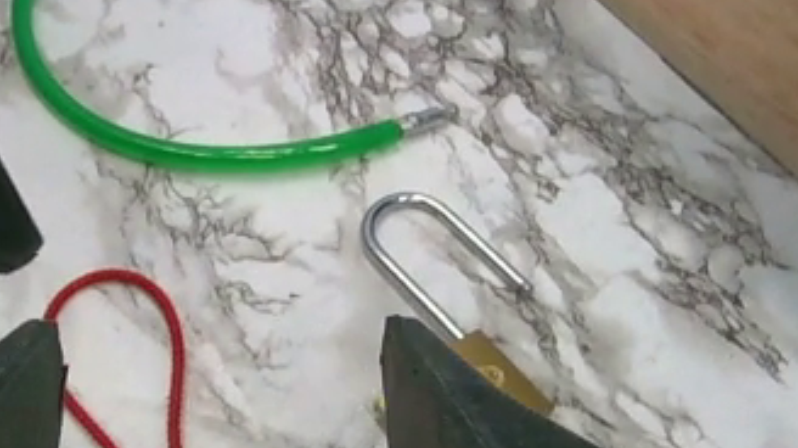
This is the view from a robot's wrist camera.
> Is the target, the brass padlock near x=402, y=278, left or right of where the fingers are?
Easy: right.
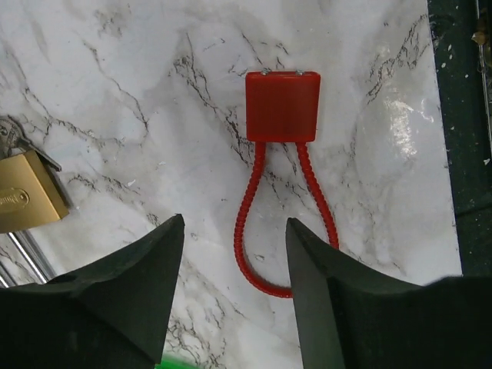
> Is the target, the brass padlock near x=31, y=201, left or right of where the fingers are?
Easy: left.
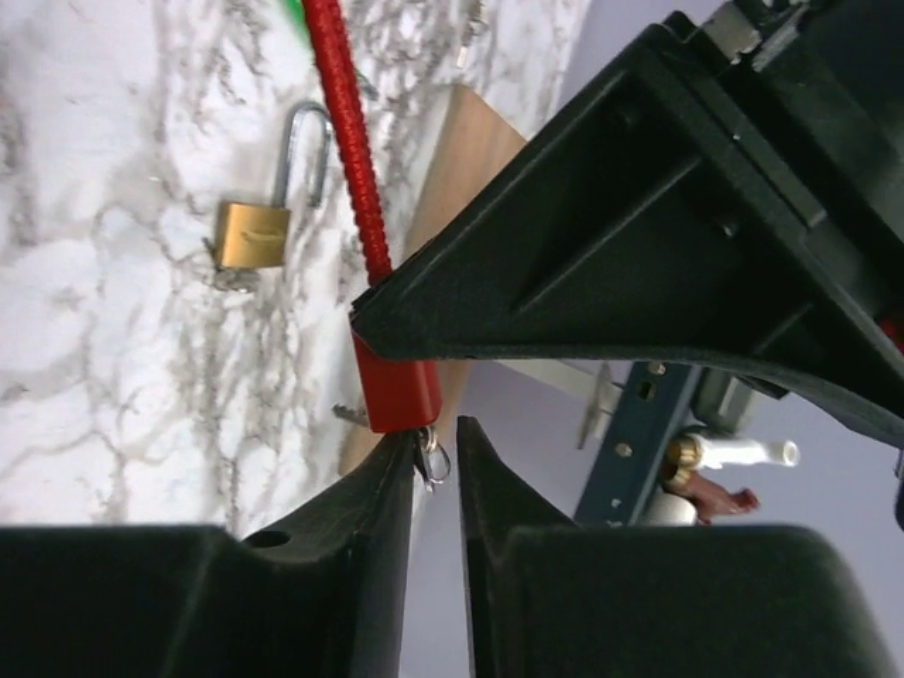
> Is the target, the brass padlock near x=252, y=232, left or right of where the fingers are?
Easy: left.
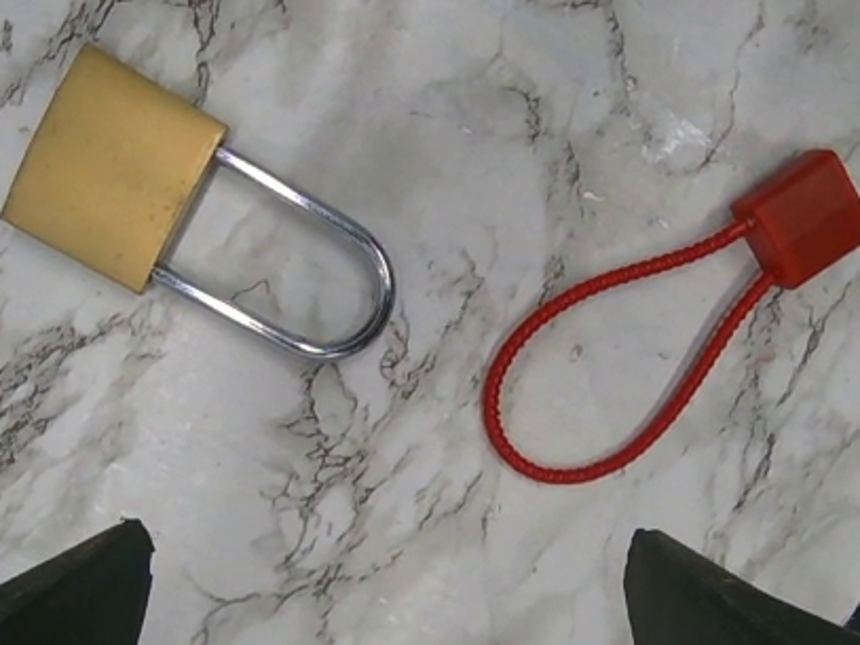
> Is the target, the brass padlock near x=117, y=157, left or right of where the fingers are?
Easy: left.
